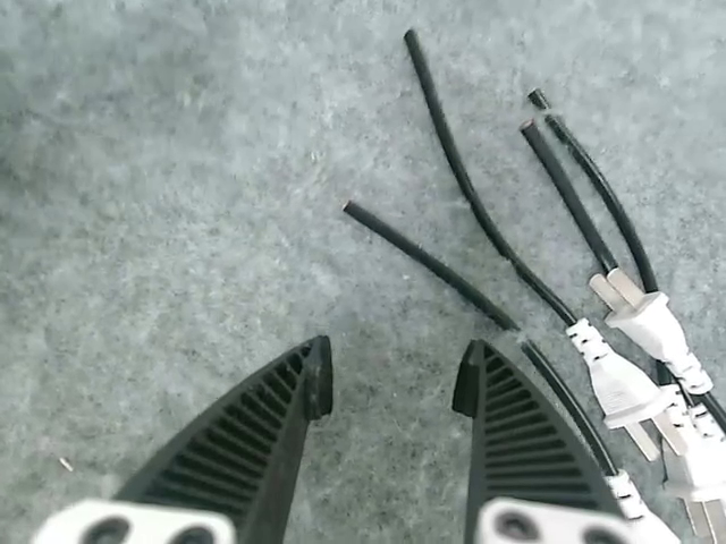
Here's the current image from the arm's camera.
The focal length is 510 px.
[request] Depth difference? the surface at <514, 113> vs. the two-prong plugs at <618, 385>. (in millimeters) Return JSON.
[reply] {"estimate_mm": 27}
[request] depth from camera for the surface at <441, 512>
(in millimeters) Return JSON.
[reply] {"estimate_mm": 163}
[request] The surface at <69, 177> vs the surface at <292, 400>, which is nearer the lens? Return JSON.
[reply] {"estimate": "surface at <292, 400>"}
[request] Range to the surface at <554, 312> (millimeters)? Return JSON.
[reply] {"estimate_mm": 192}
[request] How far from the camera would you say the surface at <610, 329> is (millimeters)? Return JSON.
[reply] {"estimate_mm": 198}
[request] From the surface at <292, 400>, how far is the two-prong plugs at <618, 385> (millimeters)? Return JSON.
[reply] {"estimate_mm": 125}
[request] Measure how far the surface at <69, 177> and the surface at <659, 302> are from each other. (in millimeters) Return JSON.
[reply] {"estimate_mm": 193}
[request] Depth of the surface at <659, 302> from the viewer (millimeters)? Return JSON.
[reply] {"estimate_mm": 177}
